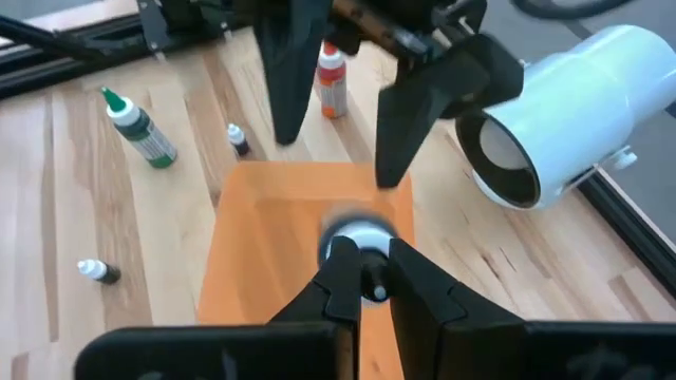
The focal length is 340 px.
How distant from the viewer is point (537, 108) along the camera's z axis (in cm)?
27.1

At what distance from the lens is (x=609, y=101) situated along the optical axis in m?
0.27

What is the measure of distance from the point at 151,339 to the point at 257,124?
0.45 m

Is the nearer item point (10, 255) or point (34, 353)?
point (34, 353)

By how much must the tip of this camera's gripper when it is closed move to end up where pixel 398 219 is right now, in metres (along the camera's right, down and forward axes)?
(0.055, 0.009, 0.275)

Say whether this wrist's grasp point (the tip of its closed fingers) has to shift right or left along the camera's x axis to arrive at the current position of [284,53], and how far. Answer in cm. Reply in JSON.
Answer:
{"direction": "left", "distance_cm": 3.4}

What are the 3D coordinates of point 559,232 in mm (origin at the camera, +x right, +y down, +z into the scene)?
(244, 43, 379)

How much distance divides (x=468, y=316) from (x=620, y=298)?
0.40 meters

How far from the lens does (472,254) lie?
371 millimetres

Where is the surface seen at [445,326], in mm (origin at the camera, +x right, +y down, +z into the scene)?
(18, 22, 57)

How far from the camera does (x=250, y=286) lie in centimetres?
36.3

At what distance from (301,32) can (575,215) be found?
38.8 centimetres

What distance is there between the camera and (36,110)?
49.1 cm

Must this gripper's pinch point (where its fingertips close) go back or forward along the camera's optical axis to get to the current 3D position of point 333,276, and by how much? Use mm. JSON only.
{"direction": "back", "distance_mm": 31}

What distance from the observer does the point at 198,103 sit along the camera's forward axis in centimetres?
48.7

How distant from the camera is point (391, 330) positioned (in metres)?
0.34

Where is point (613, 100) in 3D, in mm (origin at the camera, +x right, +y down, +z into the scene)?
(216, -74, 268)

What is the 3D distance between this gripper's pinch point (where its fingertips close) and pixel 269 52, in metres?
0.10

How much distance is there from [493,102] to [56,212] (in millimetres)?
488

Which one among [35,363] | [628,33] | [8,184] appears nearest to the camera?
[628,33]

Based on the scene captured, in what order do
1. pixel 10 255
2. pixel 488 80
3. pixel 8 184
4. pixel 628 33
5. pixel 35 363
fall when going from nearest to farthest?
pixel 488 80
pixel 628 33
pixel 35 363
pixel 10 255
pixel 8 184

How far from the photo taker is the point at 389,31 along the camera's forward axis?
17.5cm

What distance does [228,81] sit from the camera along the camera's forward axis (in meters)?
0.51

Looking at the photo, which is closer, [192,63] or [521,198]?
[521,198]

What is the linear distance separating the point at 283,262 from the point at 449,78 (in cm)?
26.7

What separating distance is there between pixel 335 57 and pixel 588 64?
0.24 m

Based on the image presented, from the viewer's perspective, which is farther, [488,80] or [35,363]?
[35,363]
